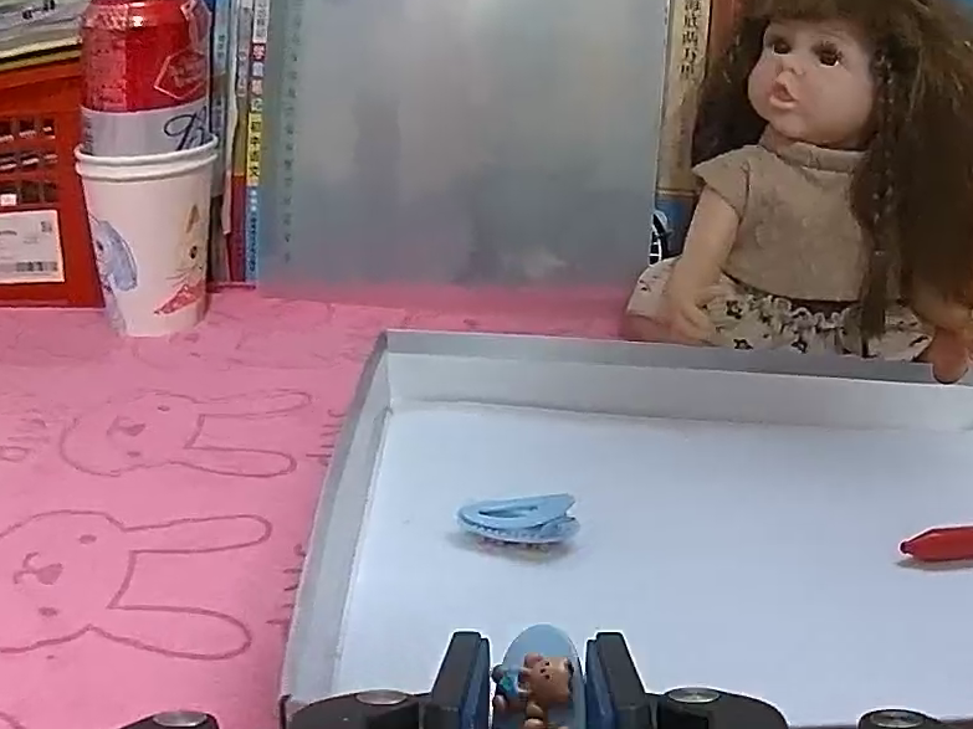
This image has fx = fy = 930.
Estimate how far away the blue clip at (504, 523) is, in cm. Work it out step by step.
Physical size ≈ 3.7 cm
Opposite edges: (463, 528), (573, 517)
Apparent size = √((573 - 463)² + (528 - 517)²) = 111 px
Depth = focal length × physical size / apparent size = 930 × 3.7 / 111 = 31.0 cm
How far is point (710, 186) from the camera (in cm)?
46.1
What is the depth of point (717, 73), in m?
0.463
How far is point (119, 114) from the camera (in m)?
0.398
